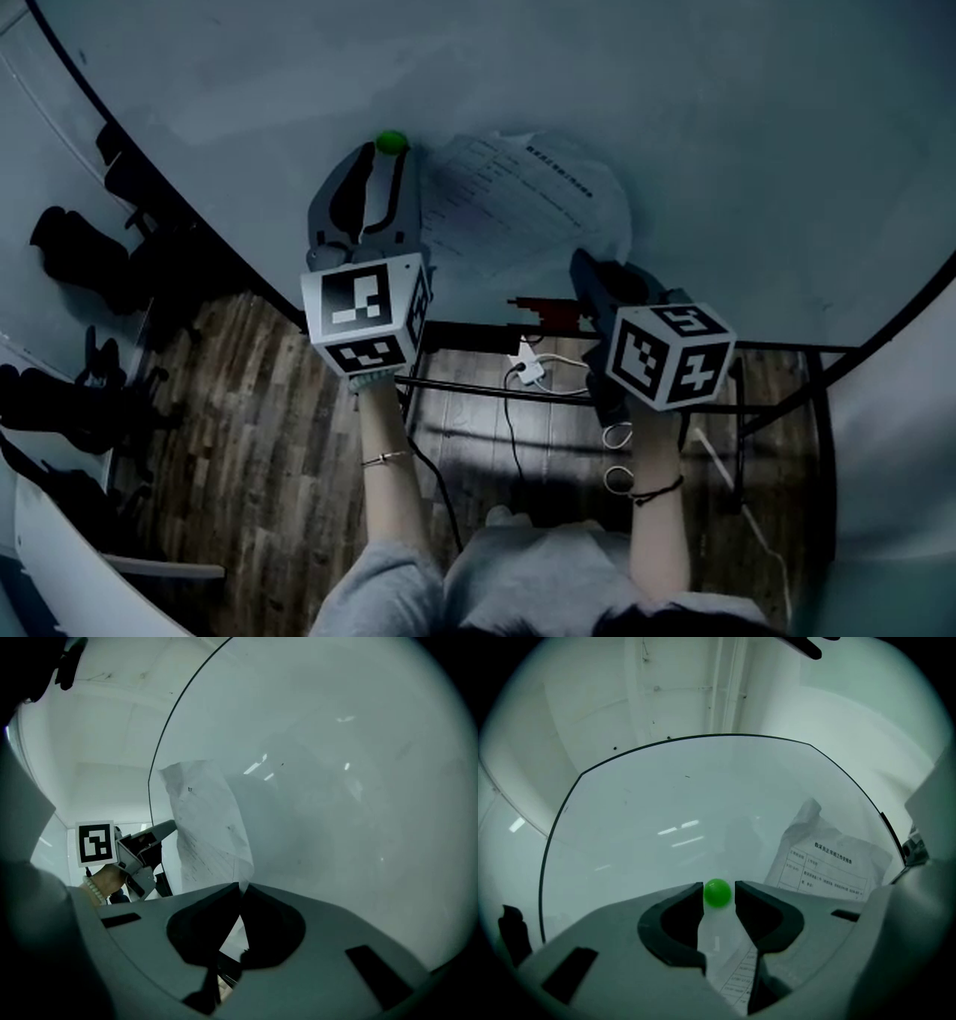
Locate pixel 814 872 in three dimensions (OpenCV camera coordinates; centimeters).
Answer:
(13.1, 6.0, 12.0)

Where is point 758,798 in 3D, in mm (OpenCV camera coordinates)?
(70, -51, 185)

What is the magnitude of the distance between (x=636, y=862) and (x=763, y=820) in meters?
0.182

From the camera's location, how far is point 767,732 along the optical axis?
4.115ft

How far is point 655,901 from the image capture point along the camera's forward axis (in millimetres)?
64

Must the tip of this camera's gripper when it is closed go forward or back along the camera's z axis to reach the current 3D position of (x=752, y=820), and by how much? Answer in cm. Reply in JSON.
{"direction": "forward", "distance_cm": 5.1}

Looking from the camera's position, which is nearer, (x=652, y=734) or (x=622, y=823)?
(x=622, y=823)

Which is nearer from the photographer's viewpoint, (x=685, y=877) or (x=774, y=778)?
(x=685, y=877)

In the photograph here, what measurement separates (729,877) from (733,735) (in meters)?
0.488

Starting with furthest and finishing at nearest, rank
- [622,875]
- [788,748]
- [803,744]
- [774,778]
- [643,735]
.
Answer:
[643,735], [803,744], [788,748], [774,778], [622,875]

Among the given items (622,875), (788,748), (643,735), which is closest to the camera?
(622,875)

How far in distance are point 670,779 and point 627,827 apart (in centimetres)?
11.9

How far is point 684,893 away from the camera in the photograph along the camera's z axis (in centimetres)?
8.1

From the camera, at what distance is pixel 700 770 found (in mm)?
223

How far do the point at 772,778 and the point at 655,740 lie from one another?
2372 mm

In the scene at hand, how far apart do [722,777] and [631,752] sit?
0.359 metres

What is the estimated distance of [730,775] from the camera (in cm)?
21.7

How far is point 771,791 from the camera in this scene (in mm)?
198

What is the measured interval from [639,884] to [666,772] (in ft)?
0.712

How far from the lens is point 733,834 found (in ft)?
0.483

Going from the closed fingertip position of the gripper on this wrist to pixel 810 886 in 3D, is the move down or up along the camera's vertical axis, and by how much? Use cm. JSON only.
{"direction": "down", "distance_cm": 2.6}

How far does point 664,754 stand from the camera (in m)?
0.266

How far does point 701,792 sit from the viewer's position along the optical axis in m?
0.187

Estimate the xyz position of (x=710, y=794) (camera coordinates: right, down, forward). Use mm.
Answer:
(-14, -56, 184)

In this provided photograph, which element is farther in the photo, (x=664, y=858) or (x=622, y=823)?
(x=622, y=823)

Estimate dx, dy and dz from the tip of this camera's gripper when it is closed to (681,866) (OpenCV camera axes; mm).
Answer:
(-51, -9, 13)

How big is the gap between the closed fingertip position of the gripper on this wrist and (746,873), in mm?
26
